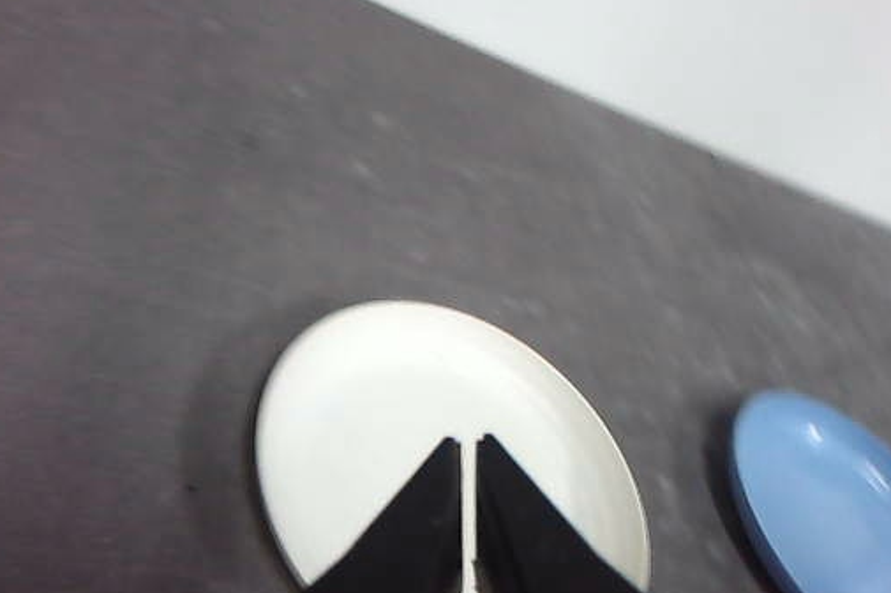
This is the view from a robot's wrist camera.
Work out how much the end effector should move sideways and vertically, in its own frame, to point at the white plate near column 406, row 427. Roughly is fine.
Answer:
33mm left, 146mm down
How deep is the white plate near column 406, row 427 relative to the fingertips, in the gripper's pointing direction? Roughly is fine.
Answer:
245mm
